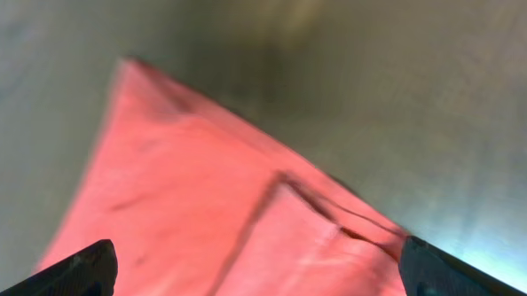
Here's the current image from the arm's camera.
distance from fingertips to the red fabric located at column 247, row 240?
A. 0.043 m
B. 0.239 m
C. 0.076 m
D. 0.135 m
D
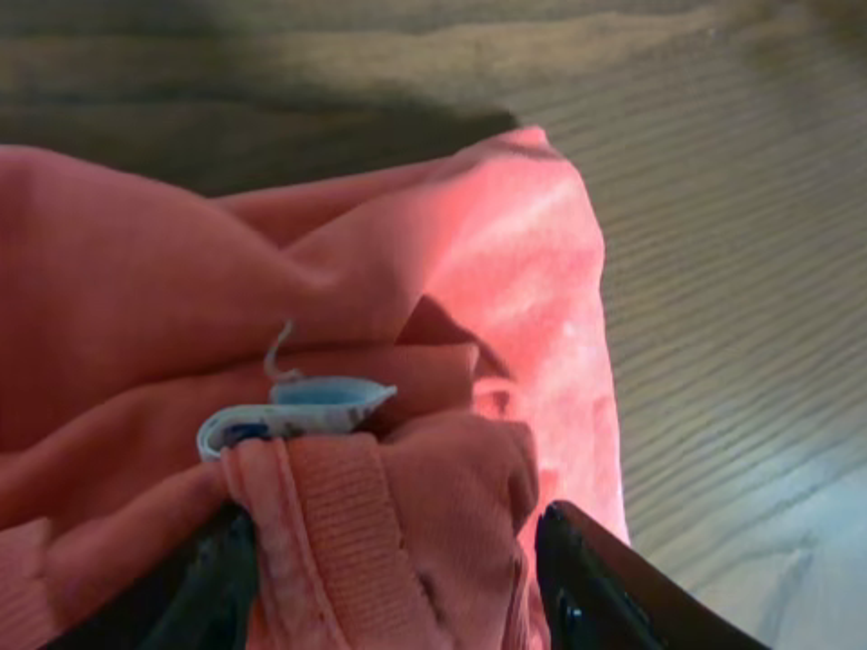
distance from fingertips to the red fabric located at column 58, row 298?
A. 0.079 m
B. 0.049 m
A
